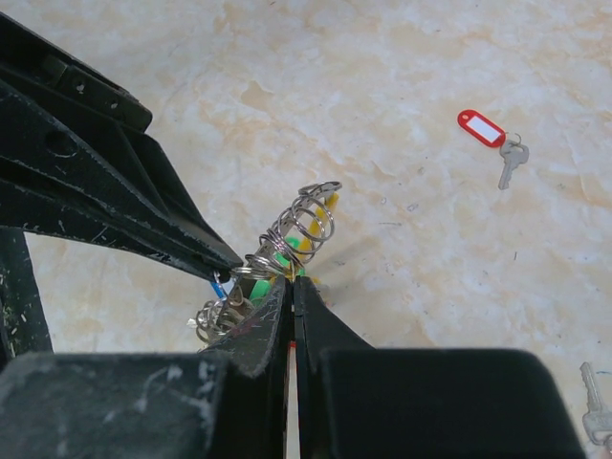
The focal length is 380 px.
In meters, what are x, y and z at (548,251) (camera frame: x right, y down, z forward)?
(0.199, 0.016, 0.304)

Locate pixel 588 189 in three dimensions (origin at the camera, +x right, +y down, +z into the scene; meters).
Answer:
(0.248, -0.038, 0.324)

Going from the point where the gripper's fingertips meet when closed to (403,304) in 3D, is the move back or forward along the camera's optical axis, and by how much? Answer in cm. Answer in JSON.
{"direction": "forward", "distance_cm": 14.3}

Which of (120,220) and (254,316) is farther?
(120,220)

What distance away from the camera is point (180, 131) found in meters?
0.360

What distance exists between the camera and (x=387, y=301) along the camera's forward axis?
293 millimetres

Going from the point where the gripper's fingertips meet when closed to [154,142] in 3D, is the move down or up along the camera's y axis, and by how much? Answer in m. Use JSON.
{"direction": "up", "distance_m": 0.063}

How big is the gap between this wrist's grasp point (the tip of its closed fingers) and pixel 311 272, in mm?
156

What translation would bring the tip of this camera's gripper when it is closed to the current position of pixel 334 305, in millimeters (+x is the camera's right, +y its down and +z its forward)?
(26, 37, 145)

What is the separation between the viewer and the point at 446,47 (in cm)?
39.1

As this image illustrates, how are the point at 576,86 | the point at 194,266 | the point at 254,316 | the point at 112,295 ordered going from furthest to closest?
the point at 576,86
the point at 112,295
the point at 194,266
the point at 254,316

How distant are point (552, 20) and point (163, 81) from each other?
0.420 metres

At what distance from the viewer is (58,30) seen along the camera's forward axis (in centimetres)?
41.9

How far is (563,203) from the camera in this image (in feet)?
1.050

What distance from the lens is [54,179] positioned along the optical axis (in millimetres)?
121

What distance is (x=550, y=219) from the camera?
1.033ft

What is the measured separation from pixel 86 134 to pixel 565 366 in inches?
13.13

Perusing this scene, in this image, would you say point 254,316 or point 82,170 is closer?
point 254,316

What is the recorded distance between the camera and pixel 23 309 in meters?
0.315

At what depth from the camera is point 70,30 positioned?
41.8 cm

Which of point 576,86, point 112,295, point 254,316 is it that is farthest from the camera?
point 576,86

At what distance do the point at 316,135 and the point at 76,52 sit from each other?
0.286 meters

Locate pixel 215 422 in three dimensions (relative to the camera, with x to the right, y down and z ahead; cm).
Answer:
(-0.7, 1.5, 3.0)

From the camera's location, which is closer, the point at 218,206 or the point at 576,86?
the point at 218,206

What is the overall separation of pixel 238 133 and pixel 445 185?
0.196 metres

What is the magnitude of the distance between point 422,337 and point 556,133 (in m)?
0.235

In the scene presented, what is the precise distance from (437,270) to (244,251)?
158mm
